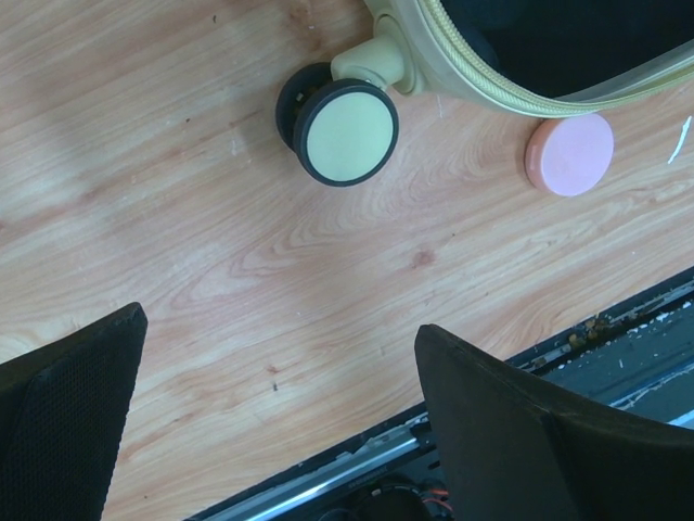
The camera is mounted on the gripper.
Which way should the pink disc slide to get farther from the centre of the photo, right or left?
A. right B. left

A.

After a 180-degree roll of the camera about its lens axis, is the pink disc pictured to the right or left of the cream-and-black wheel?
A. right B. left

B.

